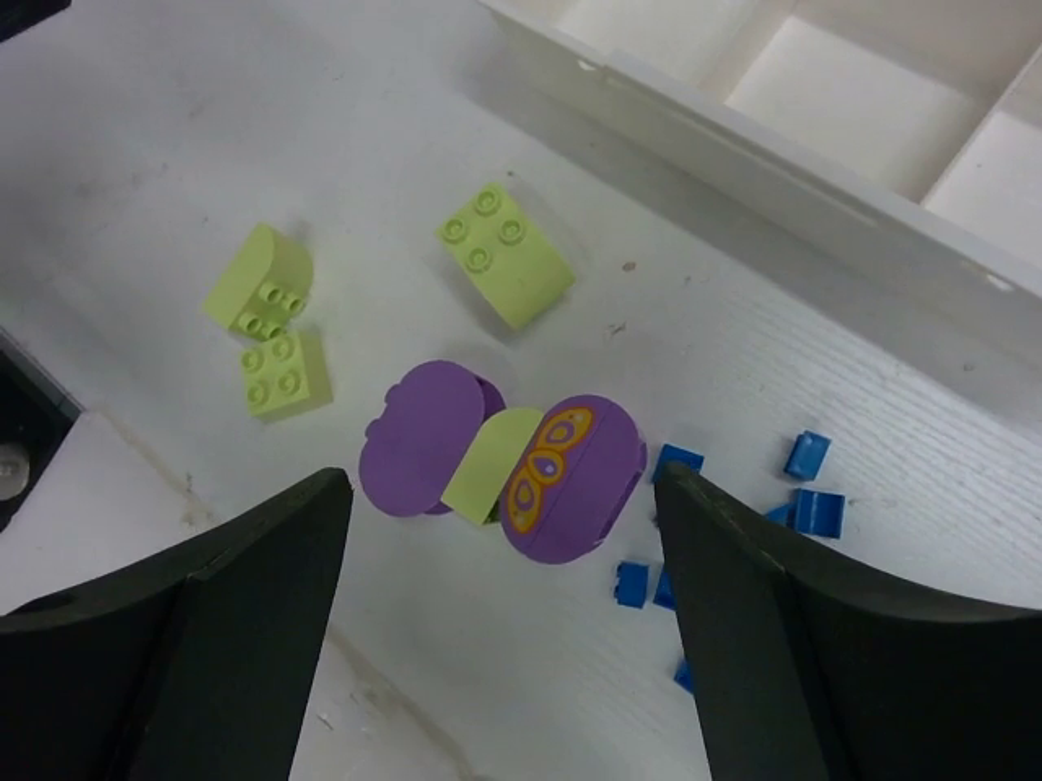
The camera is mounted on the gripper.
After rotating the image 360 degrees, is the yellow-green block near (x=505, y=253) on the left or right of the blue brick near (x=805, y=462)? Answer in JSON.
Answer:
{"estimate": "left"}
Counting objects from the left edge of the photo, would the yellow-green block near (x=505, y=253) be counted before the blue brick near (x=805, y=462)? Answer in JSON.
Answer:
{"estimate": "yes"}
